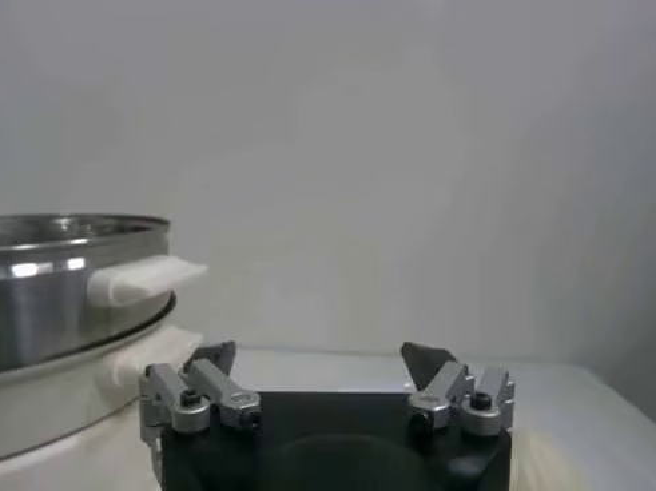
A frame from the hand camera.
Please determine how far apart the surface at [365, 180] and the surface at [14, 138] are. Tell me briefly.
approx 476 millimetres
What's the camera's distance to the surface at [492, 310]? Tell me briefly.
Roughly 590 millimetres.
What's the distance between the surface at [637, 123] and the surface at [492, 310]? Tell me briefly.
roughly 281 millimetres
